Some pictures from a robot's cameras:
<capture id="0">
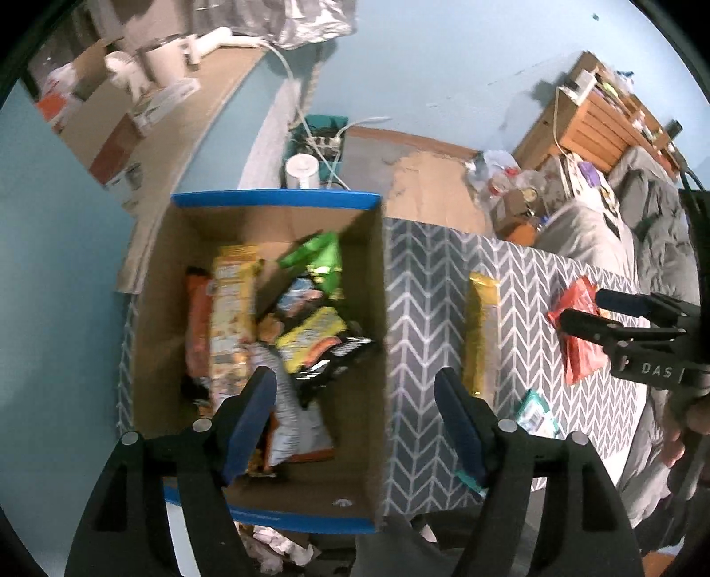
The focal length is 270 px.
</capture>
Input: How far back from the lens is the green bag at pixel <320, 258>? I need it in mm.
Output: 276
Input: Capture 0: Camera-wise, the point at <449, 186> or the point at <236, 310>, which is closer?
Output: point at <236, 310>
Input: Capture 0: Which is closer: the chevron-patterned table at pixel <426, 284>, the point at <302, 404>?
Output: point at <302, 404>
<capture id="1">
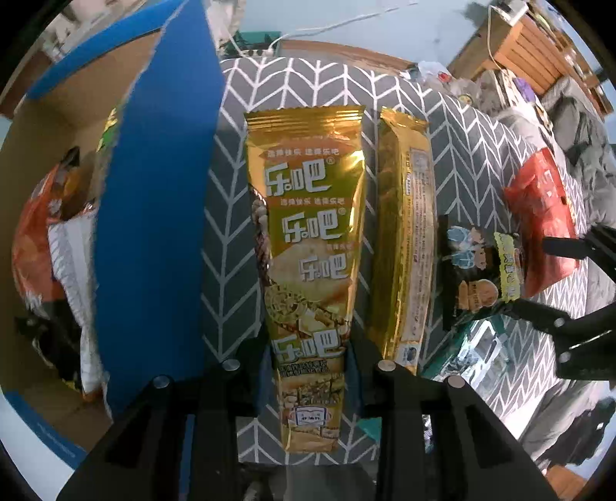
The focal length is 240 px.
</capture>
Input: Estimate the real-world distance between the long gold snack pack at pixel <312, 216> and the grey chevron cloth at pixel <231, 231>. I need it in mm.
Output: 109
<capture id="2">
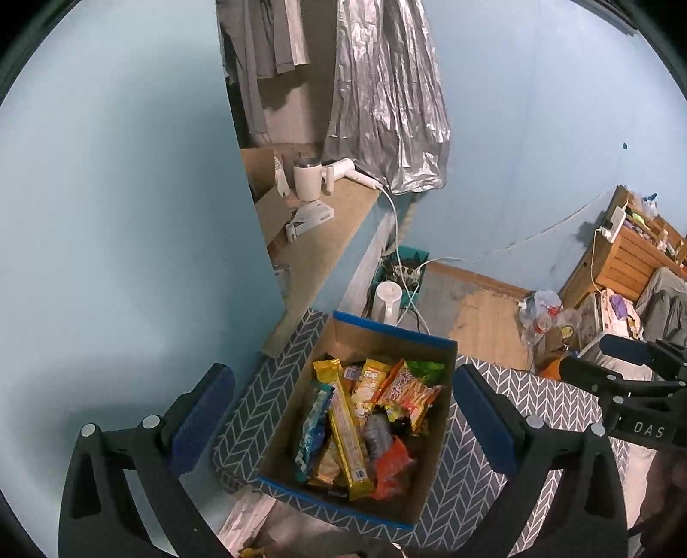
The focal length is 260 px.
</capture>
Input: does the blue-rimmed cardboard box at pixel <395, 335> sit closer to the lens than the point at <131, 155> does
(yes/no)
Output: no
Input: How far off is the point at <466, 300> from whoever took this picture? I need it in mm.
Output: 1463
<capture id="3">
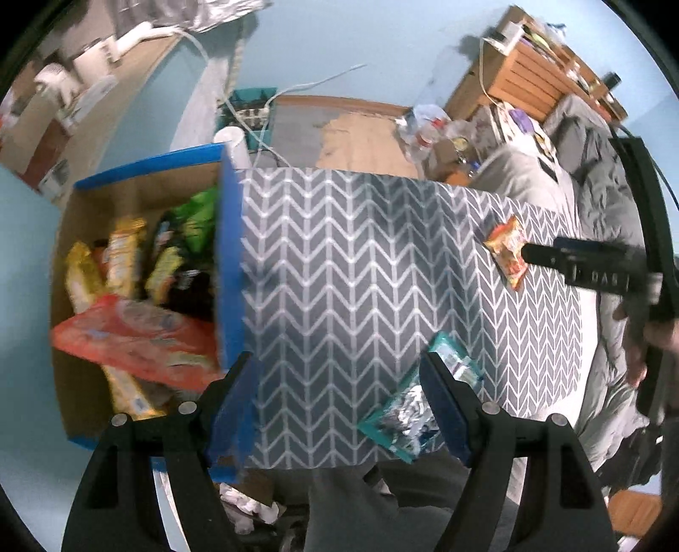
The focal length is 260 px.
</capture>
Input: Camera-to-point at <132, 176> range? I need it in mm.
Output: 215
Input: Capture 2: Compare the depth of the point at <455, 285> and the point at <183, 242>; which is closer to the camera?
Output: point at <183, 242>
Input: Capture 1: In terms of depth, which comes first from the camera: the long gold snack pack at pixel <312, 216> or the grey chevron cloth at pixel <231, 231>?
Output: long gold snack pack
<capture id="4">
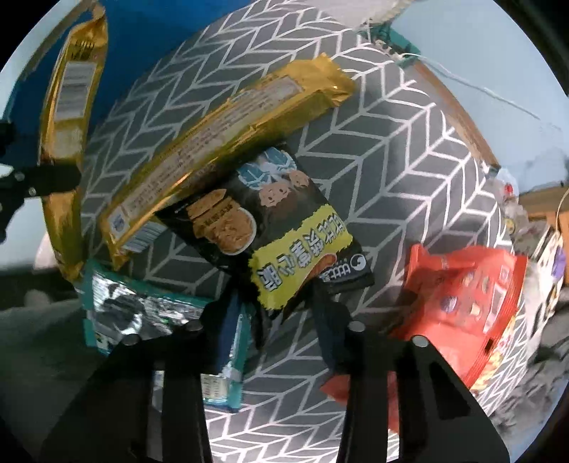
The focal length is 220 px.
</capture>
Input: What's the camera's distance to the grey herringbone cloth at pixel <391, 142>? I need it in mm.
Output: 134
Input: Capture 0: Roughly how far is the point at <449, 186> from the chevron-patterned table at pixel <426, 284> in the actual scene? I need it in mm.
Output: 1134
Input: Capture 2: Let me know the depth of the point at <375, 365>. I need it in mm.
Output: 404
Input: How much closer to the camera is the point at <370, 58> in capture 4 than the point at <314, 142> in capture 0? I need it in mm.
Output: 994
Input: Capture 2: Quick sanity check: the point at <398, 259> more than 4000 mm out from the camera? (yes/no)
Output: no
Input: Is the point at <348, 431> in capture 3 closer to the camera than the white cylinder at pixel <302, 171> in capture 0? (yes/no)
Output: yes
